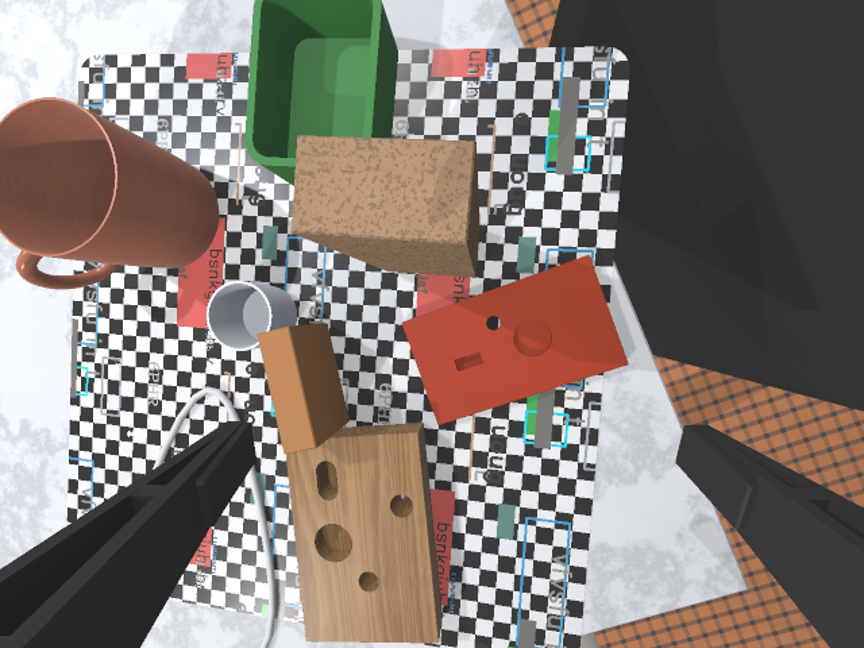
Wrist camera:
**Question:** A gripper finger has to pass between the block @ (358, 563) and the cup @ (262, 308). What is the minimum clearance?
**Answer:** 7cm

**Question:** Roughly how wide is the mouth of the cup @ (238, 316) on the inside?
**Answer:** 5cm

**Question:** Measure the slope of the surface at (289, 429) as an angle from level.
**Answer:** 0 degrees

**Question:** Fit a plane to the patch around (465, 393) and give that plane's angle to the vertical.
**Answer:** 90 degrees

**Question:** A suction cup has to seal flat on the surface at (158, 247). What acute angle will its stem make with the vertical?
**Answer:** 88 degrees

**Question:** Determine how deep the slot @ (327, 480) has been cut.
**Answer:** 2cm

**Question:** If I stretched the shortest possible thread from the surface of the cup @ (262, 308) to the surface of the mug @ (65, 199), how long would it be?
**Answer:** 5cm

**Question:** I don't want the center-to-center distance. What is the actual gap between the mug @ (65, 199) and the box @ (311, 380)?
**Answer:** 10cm

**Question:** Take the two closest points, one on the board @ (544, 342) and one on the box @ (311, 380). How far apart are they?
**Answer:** 6cm

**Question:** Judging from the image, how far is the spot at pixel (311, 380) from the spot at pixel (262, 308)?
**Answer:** 9cm

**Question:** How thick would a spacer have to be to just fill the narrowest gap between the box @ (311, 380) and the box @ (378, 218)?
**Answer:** 6cm

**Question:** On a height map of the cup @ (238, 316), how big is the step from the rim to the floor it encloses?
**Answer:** 4cm

